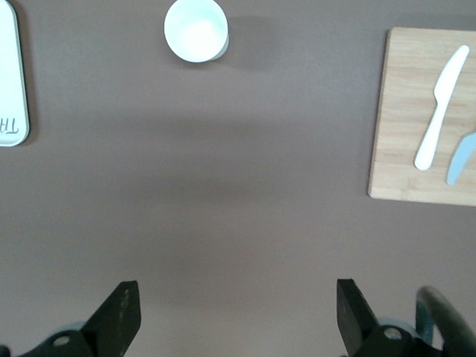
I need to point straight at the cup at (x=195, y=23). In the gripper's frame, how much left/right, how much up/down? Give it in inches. Left 3.0 inches and up 8.5 inches.
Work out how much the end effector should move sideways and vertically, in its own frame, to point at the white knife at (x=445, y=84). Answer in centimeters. Right 26.4 centimeters and up 13.2 centimeters.
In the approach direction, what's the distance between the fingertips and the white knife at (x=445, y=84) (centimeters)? 30.0 centimeters.
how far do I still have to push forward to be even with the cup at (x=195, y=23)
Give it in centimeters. 32.6 centimeters.
